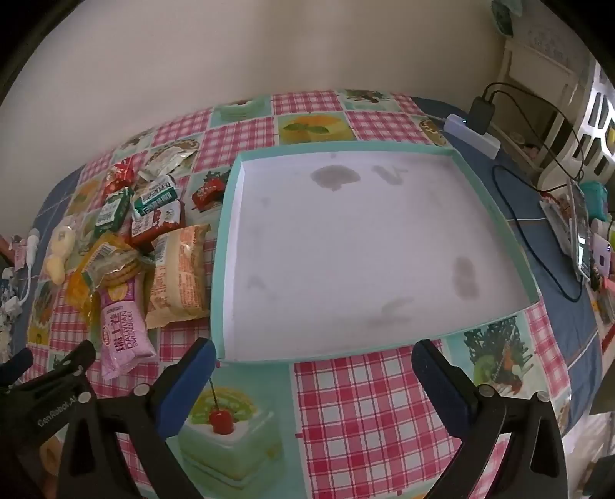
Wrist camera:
**Question:** How far into the scene is point x=306, y=111, counting from the camera in mm?
**Answer:** 341 millimetres

**Question:** Checking: how far is the power strip located at x=473, y=134 from the empty teal-rimmed white box located at x=227, y=246 in mm?
**Answer:** 441 millimetres

**Question:** By how much does the camera's distance to the power strip located at x=473, y=134 exceed its distance to point x=255, y=286 in mm?
**Answer:** 104 millimetres

**Question:** I want to know how far point x=370, y=180 is from the camera. Give it in mm.
**Answer:** 255 millimetres

**Question:** Depth of the pink packet located at x=123, y=326 from the viewer in mm?
**Answer:** 147 millimetres

**Question:** Range to the empty teal-rimmed white box located at x=227, y=246 in mm?
**Answer:** 200 millimetres

**Question:** Work out which of point x=451, y=447 and point x=207, y=263 is closer to the camera.
**Answer:** point x=451, y=447

**Question:** Estimate how far from the lens point x=418, y=428 is. Give it in mm.
**Answer:** 133 millimetres

